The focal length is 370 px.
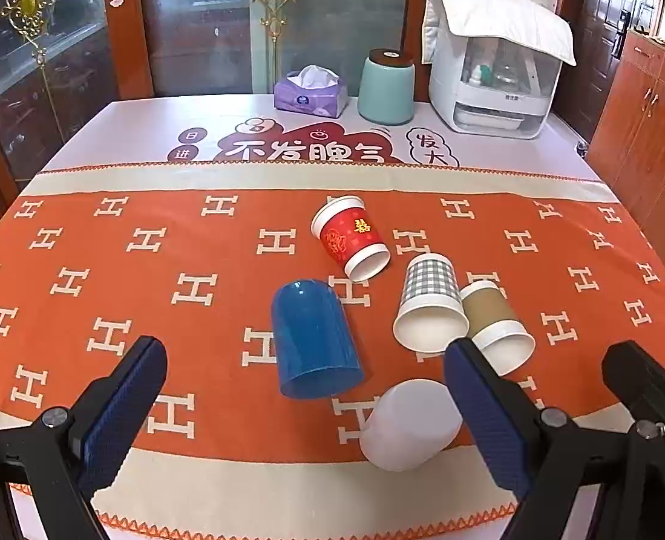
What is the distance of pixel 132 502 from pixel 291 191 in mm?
459

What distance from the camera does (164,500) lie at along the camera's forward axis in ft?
0.843

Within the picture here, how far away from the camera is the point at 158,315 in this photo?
0.384m

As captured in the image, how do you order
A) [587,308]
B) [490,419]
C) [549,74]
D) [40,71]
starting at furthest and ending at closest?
[40,71] → [549,74] → [587,308] → [490,419]

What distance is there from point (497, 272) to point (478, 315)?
143 millimetres

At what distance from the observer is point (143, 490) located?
25.9cm

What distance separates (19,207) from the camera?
1.561 feet

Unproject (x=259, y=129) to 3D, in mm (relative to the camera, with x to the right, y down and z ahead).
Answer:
(-139, -270, 673)

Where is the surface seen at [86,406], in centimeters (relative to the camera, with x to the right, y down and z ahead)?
(-6.1, 3.7, 7.5)

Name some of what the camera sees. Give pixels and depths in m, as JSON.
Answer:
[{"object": "checked cup", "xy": [429, 303], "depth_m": 0.340}, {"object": "white cup", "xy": [411, 424], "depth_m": 0.242}, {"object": "orange cloth", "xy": [74, 276], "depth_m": 0.403}, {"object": "blue cup", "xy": [314, 340], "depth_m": 0.318}, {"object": "brown cup", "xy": [495, 328], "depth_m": 0.328}, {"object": "red cup", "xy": [352, 237], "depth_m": 0.411}]

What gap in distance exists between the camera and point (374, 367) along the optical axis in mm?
370

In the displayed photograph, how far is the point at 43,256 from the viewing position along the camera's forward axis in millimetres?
417

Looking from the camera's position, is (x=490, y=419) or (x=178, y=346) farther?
(x=178, y=346)

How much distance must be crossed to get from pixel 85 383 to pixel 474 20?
31.47 inches

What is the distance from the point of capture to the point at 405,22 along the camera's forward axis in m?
0.711

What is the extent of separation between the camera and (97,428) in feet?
0.229

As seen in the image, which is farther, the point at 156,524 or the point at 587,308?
the point at 587,308

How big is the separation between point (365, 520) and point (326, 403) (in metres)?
0.121
